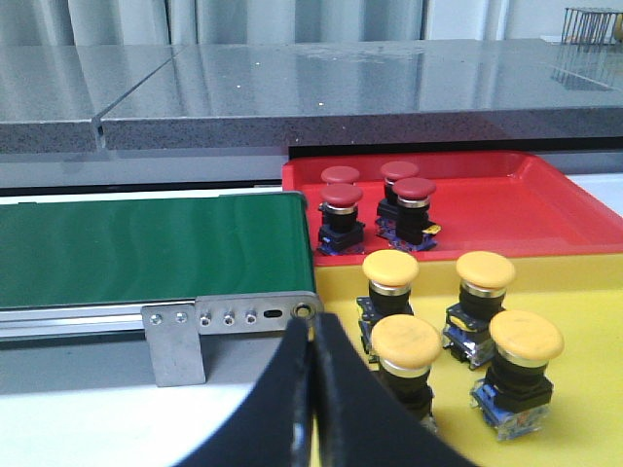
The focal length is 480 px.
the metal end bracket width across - 33 millimeters
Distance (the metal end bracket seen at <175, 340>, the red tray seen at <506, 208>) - 406 millimeters
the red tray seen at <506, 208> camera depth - 553 millimeters
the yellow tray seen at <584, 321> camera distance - 381 millimeters
